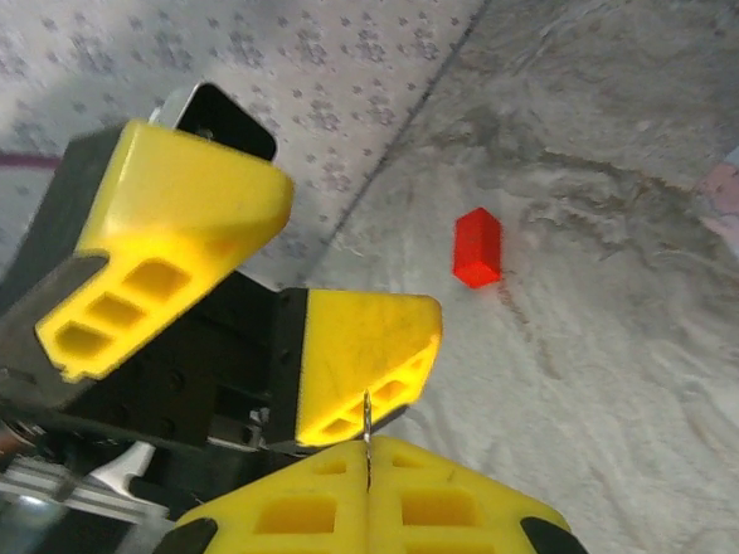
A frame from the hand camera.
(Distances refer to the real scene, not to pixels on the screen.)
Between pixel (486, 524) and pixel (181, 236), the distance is 70 millimetres.
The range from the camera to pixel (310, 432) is 161 millimetres.
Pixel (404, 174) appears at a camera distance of 621 millimetres.
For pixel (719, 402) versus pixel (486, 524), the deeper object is pixel (719, 402).
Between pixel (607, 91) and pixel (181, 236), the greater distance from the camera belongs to pixel (607, 91).
